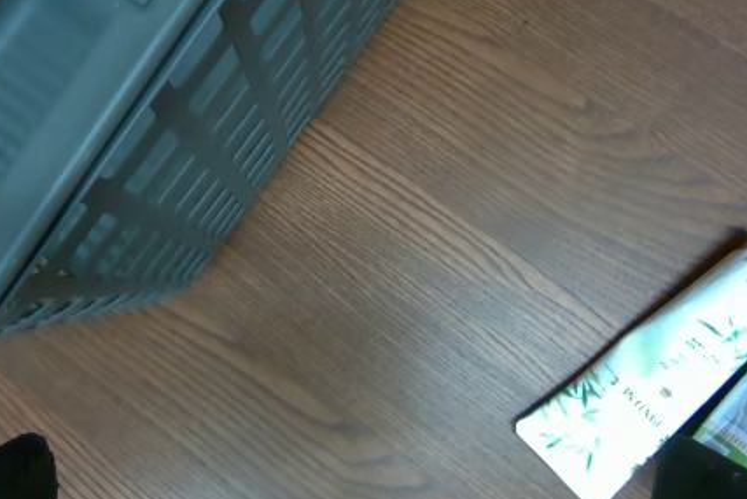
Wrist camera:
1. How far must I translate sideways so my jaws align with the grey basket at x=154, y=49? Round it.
For the fingers to line up with the grey basket at x=154, y=49, the hand should shift 2 inches to the left.
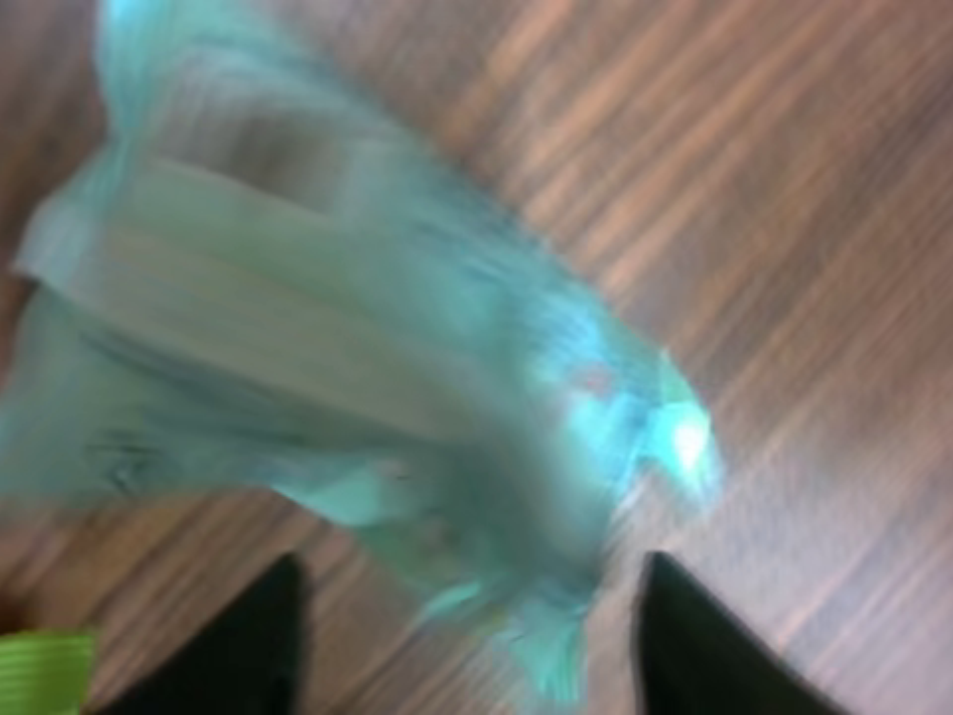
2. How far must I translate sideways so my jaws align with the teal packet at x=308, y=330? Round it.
For the fingers to line up with the teal packet at x=308, y=330, the hand should shift 1 inch to the left.
